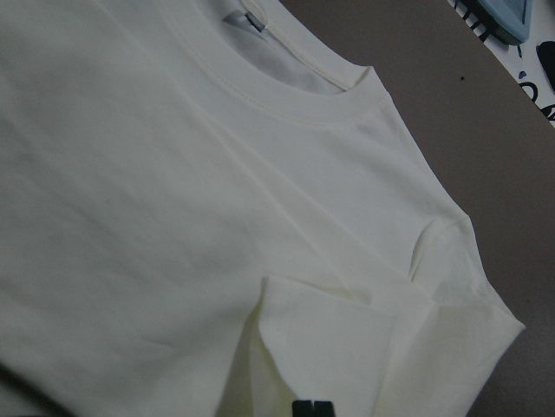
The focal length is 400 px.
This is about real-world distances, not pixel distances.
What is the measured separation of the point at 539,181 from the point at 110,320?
0.429 meters

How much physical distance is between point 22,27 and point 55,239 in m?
0.097

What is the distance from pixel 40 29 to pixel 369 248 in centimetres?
21.4

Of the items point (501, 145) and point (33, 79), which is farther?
point (501, 145)

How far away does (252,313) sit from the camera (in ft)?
0.657

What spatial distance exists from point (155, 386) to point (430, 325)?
0.182 metres

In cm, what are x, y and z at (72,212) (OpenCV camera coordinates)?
(-8.6, 0.2, 16.7)

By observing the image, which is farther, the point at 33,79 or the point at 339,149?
the point at 339,149

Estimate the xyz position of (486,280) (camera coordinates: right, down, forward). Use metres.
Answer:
(0.155, 0.054, 0.299)

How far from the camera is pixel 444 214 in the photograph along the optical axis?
0.998ft

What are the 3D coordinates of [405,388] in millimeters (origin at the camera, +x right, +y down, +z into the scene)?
(72, 103, 228)

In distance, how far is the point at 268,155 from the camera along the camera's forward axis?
0.235m

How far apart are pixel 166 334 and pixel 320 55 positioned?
0.690ft

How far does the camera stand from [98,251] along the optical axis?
0.169 metres

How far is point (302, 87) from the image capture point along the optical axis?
10.42 inches

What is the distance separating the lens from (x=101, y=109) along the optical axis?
0.186 metres

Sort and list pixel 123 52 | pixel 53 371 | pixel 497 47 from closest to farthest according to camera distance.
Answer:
pixel 53 371 < pixel 123 52 < pixel 497 47

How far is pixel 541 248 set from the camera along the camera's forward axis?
1.253 ft

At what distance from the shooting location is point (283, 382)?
17.1 cm

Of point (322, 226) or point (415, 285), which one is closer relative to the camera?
point (322, 226)

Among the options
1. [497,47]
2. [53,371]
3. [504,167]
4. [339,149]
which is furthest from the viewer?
[497,47]

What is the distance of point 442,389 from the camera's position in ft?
0.747

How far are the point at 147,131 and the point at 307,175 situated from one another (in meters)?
0.098
